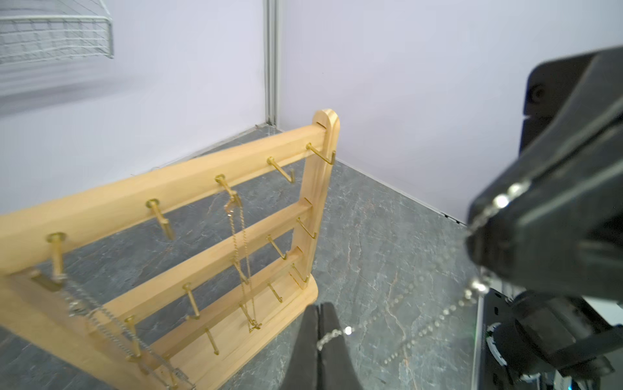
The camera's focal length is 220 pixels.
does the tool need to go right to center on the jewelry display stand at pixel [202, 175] no
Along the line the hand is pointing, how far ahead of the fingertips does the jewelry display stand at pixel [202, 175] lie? about 2.9 in
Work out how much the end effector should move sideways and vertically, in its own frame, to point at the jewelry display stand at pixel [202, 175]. 3.0 in left, 1.2 in up
